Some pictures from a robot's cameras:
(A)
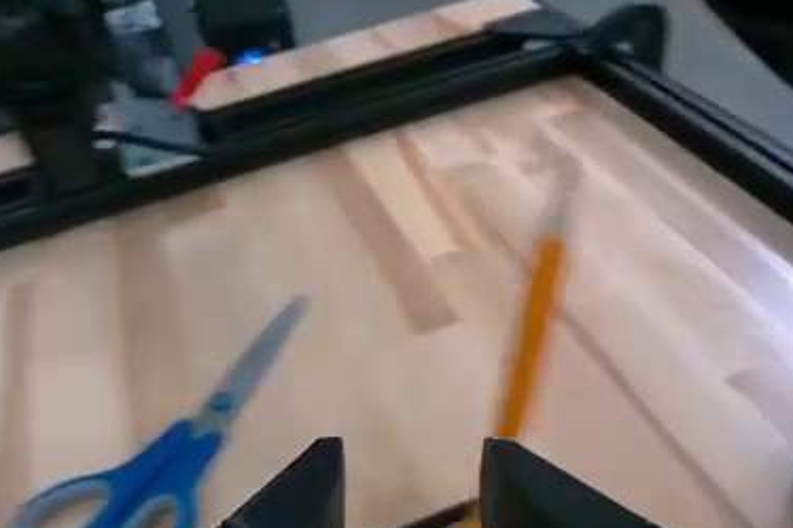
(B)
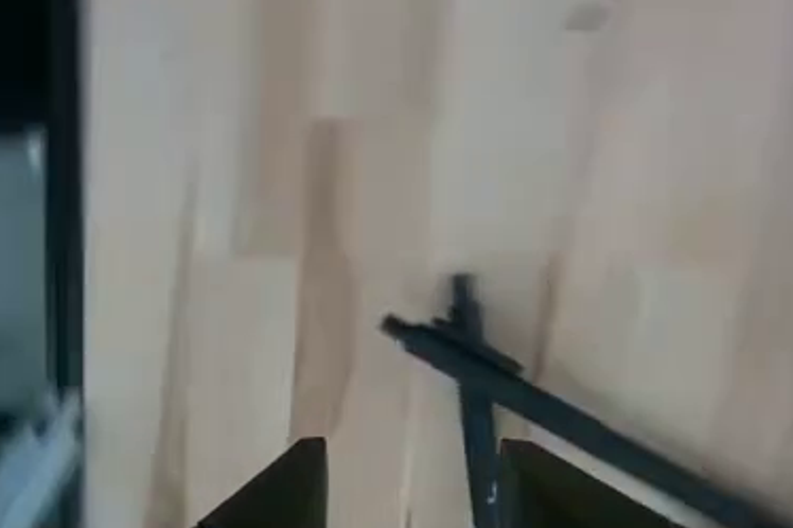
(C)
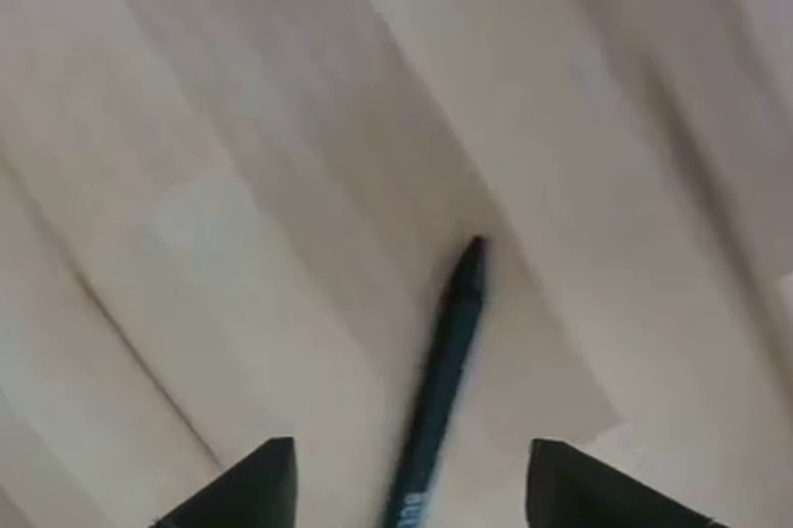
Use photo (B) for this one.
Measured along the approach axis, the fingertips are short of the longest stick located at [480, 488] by 9.7 centimetres.
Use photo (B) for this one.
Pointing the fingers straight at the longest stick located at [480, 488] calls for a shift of 2.8 centimetres right and 6.2 centimetres down.
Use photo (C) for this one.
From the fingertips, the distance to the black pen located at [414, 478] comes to 6.7 centimetres.
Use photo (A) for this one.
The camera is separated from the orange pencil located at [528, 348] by 32.7 centimetres.
